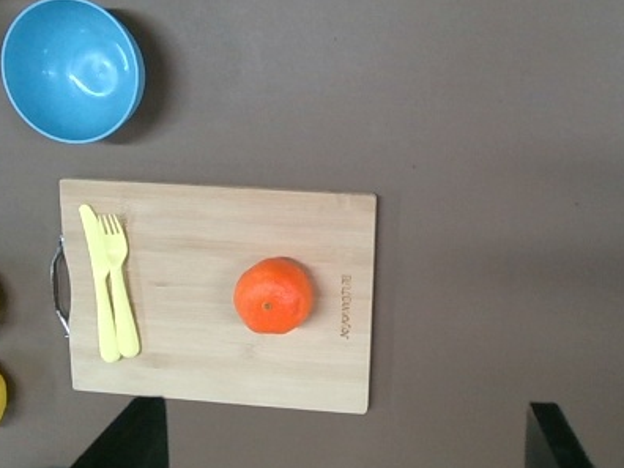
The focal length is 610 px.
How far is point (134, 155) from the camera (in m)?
0.628
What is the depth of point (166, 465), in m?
0.155
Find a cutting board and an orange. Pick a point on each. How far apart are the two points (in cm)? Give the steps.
Cutting board: pixel (197, 237), depth ≈ 62.7 cm
Orange: pixel (274, 293), depth ≈ 57.2 cm
Offset in the image plane ≈ 10.2 cm
Depth offset = 62.7 − 57.2 = 5.5 cm
Straight-line distance = √(offset in the image plane² + depth offset²) = √(10.2² + 5.5²) = 11.6 cm
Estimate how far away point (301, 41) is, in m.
0.597
